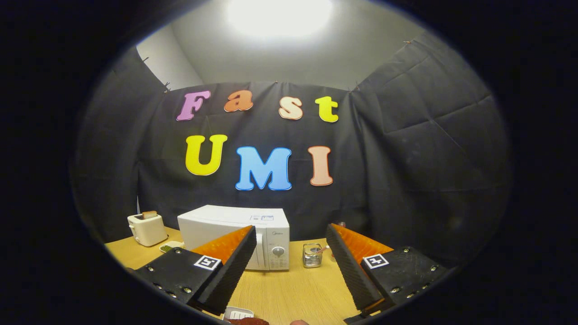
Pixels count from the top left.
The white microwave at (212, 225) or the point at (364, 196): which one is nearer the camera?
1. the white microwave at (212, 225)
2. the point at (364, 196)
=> 1
